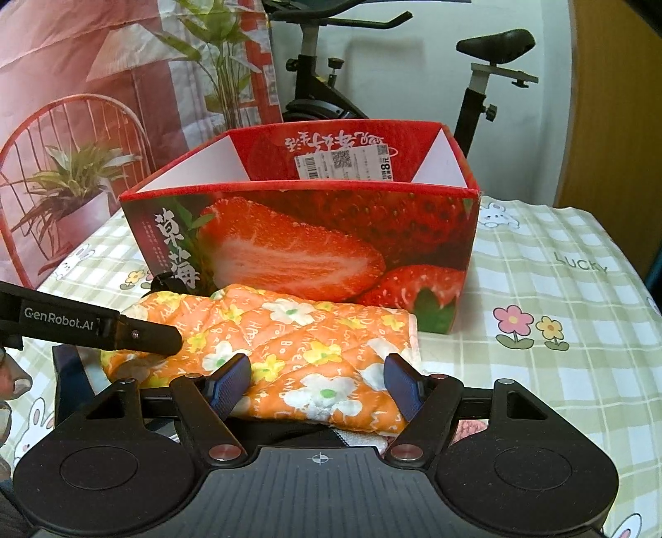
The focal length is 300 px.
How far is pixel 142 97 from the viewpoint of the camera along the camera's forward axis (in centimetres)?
54.5

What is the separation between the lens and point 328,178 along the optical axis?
411 millimetres

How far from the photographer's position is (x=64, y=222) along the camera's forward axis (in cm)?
49.5

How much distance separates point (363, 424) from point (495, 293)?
21.9cm

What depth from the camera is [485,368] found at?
21.2cm

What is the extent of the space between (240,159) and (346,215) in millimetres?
304

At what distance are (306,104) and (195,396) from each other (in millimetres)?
1141

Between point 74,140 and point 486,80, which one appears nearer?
point 74,140

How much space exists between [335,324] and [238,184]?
118mm

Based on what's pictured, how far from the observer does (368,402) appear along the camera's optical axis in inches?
5.23

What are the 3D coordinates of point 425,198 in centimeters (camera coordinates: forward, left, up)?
(17.3, -6.6, 5.5)

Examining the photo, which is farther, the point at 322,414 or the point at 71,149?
the point at 71,149

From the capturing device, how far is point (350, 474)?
5.1cm

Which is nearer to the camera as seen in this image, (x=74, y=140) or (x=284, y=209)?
(x=284, y=209)

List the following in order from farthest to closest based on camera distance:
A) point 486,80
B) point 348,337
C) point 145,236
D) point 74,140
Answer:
point 486,80 > point 74,140 > point 145,236 > point 348,337

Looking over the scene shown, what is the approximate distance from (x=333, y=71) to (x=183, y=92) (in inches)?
20.54

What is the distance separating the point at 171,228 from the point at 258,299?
112 millimetres

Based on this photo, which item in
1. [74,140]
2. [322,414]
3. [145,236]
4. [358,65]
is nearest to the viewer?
[322,414]

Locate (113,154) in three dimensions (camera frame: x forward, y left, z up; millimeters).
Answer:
(546, 466, 311)

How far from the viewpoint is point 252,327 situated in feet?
0.634

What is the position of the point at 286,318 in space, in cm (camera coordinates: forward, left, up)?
(20.6, 2.0, -1.9)

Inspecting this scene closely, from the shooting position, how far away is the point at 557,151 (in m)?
0.614

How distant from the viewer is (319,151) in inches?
15.37
